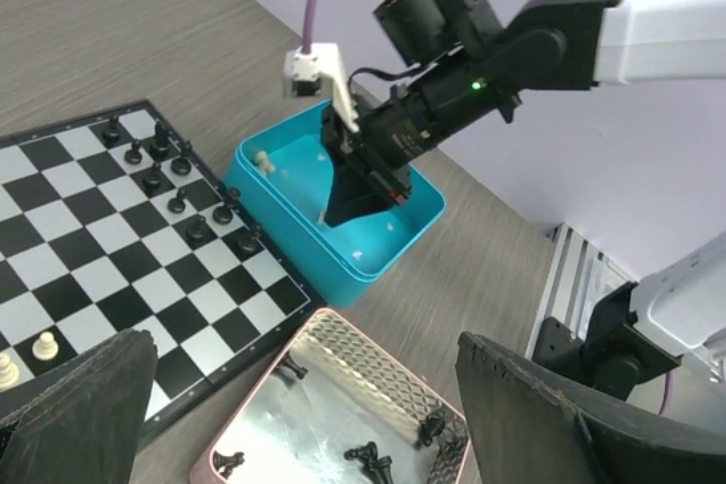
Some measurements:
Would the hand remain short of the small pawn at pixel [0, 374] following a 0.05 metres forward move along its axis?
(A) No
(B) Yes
B
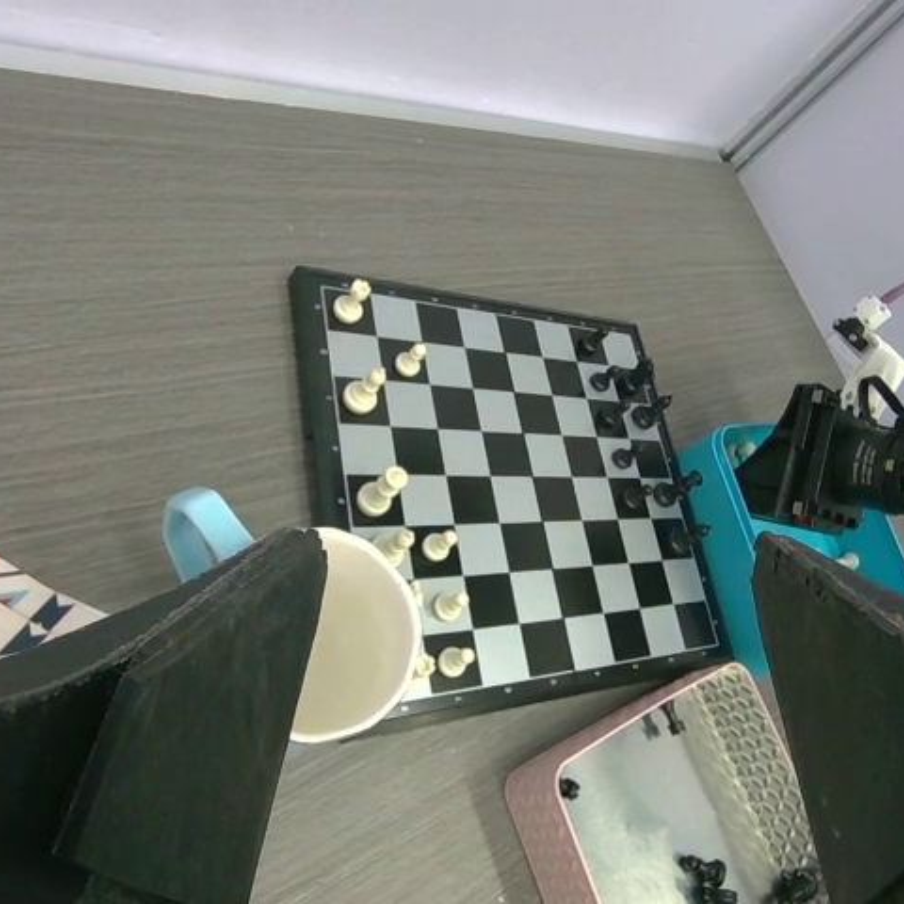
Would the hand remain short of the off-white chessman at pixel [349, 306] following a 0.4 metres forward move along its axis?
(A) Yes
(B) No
B
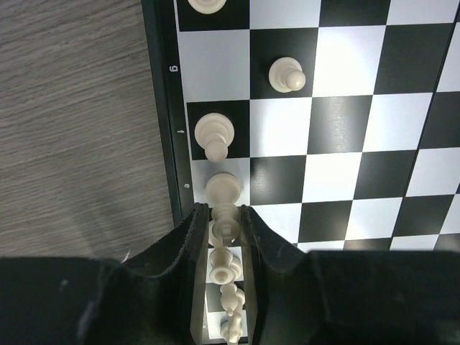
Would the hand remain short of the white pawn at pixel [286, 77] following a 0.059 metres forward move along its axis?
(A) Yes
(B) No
B
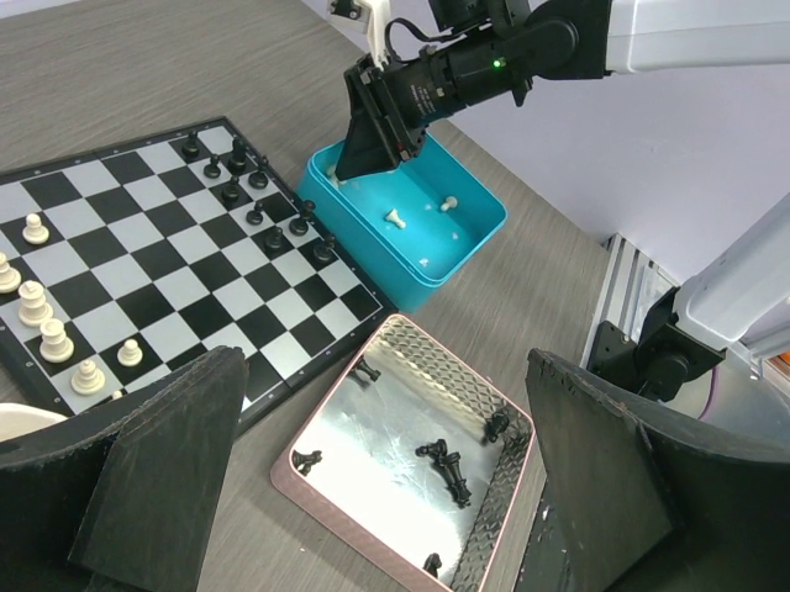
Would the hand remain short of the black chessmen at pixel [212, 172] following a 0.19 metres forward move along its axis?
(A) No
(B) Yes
B
